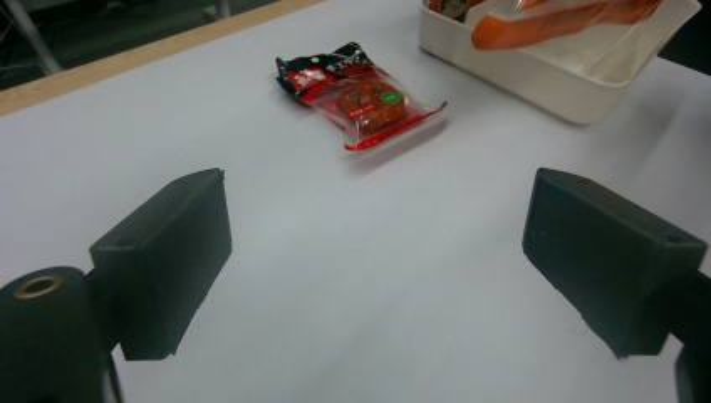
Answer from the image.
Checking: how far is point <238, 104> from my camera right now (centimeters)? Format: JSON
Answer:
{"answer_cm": 34.3}
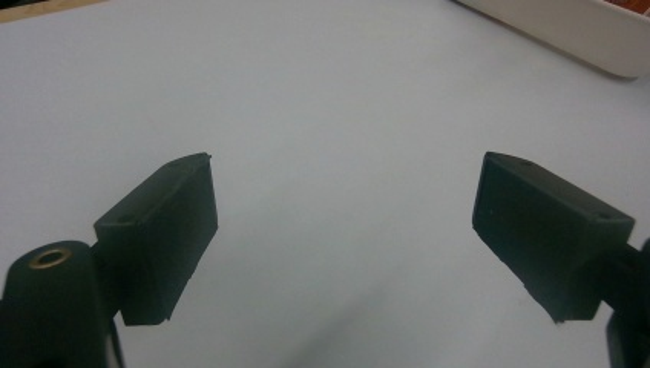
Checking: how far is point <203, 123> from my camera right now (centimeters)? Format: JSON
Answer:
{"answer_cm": 22.4}
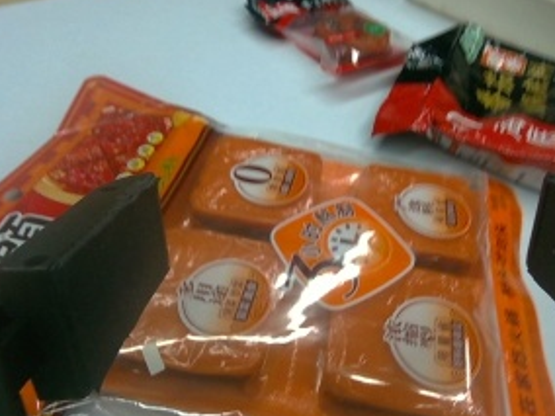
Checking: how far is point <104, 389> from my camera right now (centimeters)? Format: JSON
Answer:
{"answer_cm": 15.1}
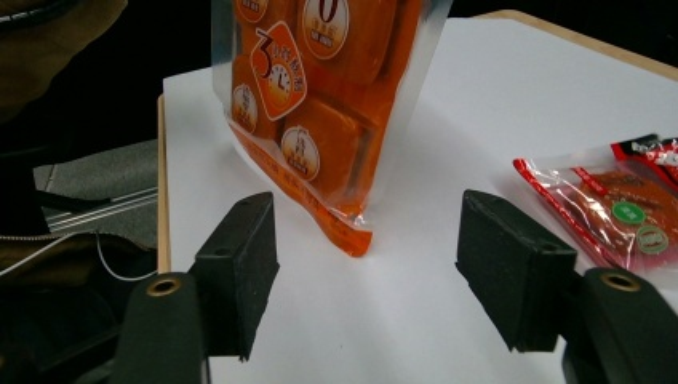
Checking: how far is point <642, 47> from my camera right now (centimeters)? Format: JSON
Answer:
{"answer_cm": 129.6}
